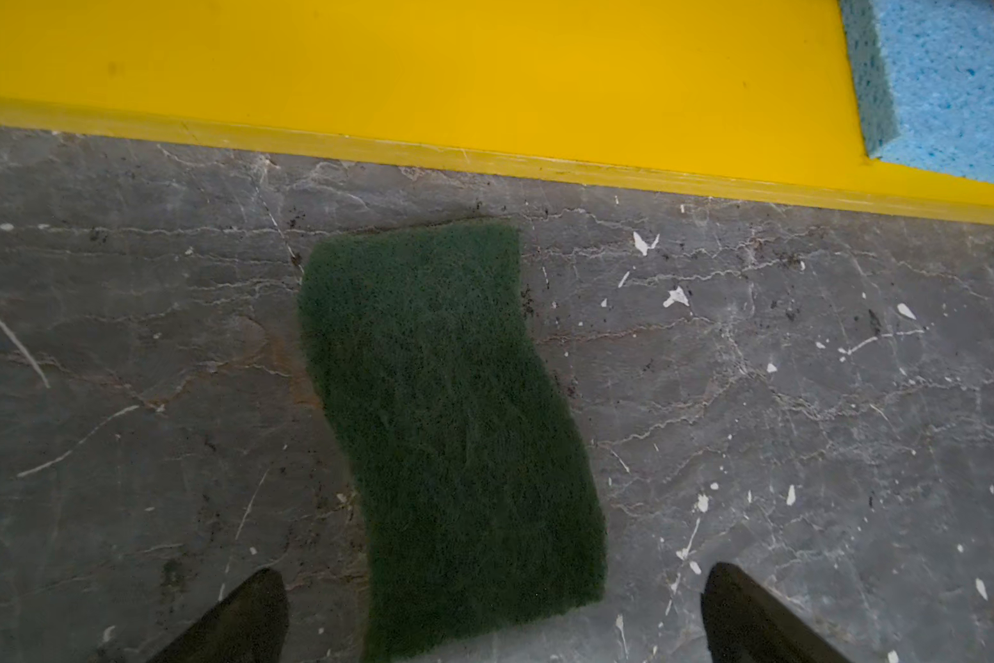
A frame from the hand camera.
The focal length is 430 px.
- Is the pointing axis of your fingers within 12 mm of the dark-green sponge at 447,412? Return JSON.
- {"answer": false}
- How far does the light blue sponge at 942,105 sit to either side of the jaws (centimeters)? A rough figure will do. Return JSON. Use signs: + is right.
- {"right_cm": 19}
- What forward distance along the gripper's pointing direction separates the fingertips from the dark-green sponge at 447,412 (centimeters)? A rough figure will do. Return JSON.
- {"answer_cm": 4}
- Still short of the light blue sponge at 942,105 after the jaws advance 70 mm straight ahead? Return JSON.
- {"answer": true}
